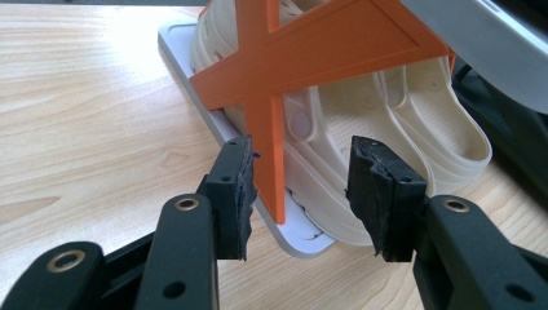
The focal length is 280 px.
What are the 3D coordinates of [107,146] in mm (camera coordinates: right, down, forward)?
(-118, -6, 198)

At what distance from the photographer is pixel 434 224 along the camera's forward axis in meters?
0.067

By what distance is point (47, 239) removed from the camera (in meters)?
0.157

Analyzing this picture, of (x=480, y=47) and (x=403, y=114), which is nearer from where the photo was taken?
(x=480, y=47)

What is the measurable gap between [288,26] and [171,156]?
0.132 metres

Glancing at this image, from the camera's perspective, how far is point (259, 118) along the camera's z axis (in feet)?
0.562

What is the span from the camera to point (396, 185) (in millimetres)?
76

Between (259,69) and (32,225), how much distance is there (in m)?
0.156

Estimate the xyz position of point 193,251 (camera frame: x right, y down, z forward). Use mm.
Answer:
(-17, 20, 57)

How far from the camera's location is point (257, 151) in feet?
0.603

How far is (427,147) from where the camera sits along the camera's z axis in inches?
8.88

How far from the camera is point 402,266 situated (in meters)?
0.225

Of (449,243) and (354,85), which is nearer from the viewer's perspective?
(449,243)

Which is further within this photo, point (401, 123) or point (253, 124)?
point (401, 123)

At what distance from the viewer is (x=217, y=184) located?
0.248 ft

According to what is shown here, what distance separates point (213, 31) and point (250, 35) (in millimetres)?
86

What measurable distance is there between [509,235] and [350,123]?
22.0 cm
